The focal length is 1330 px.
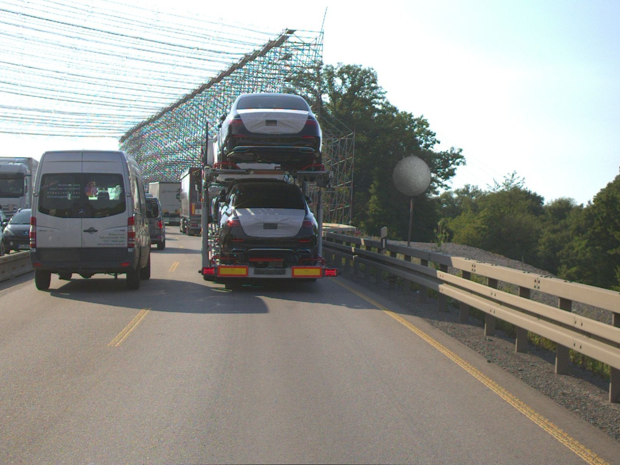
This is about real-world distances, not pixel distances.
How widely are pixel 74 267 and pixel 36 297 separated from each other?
1258 millimetres

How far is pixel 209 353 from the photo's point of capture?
14.1 metres

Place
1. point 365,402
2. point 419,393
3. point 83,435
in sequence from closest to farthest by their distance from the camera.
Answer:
point 83,435 < point 365,402 < point 419,393

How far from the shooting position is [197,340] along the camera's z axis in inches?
611

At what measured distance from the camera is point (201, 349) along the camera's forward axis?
48.2ft

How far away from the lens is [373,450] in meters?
8.61

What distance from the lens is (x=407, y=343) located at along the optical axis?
15590mm

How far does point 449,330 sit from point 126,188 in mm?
8550

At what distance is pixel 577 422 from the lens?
9922mm

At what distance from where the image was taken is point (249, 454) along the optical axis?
27.5 ft

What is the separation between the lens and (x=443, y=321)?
61.6 ft

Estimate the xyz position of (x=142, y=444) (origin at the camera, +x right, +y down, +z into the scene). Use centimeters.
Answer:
(-109, 137, 866)

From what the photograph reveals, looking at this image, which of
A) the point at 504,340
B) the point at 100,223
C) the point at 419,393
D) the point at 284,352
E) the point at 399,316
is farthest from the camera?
the point at 100,223

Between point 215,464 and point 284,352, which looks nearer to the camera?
point 215,464

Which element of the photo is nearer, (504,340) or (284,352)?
(284,352)

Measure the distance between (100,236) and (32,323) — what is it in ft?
20.5

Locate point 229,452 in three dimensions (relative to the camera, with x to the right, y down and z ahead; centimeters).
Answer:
(-51, 138, 839)

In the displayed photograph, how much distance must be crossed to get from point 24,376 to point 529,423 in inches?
188

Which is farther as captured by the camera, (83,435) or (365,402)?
(365,402)

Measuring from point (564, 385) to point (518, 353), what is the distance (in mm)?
2728

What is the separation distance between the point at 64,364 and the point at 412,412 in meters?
4.20

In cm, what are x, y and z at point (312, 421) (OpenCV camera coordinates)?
(2, 136, 964)

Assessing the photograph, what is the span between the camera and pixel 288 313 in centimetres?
1959
